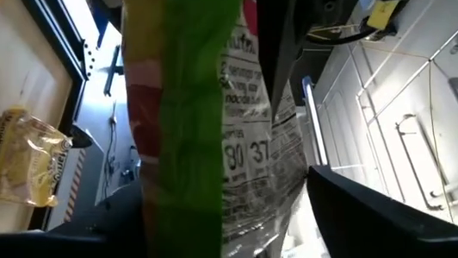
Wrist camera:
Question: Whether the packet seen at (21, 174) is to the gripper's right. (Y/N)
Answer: N.

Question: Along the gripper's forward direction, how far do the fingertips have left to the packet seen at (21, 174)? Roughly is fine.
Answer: 21 centimetres.

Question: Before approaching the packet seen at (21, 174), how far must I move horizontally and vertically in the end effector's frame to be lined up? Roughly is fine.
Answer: Left: 26 centimetres, down: 12 centimetres.

